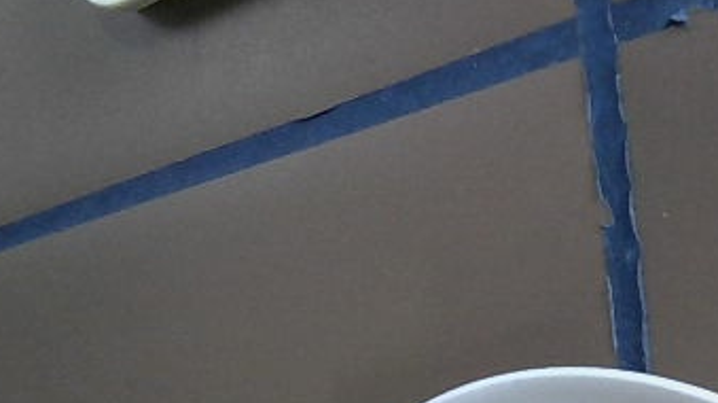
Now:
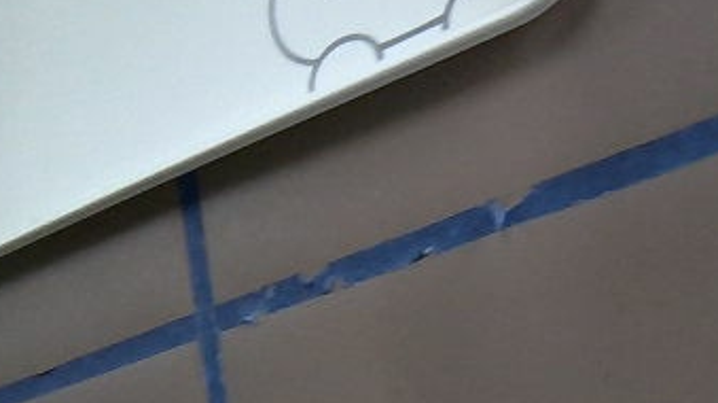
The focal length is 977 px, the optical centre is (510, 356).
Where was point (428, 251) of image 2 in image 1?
out of view
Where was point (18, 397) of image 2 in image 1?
[273, 151]
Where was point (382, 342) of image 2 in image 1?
out of view
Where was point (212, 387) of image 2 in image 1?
[605, 124]
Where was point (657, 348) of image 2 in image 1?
out of view
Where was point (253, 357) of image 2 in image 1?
[682, 77]
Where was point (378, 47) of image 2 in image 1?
out of view
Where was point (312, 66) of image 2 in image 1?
out of view
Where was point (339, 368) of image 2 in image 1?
out of view
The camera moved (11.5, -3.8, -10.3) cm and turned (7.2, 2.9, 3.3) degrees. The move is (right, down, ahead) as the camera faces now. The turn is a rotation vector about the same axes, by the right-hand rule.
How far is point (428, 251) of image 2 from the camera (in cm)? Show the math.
Match in image 1: out of view, so can't triangulate
Estimated depth ≈ 30.2 cm
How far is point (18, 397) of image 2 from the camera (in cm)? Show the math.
Match in image 1: (273, 151)
Lens distortion: small
Without the rotation = (273, 151) rotated by (-7.2, -2.9, -3.3) degrees = (217, 290)
Parallax in x = 217 − 18 = 199 px
Pixels from centre = 217 − 510 = -293 px
Depth = (focal length × move right − pixels from centre × move ahead) / parallax = (977 × 11.5 − (-293) × (-10.3)) / 199 = (11235.5 − 3017.9) / 199 = 8217.6 / 199 = 41.3 cm
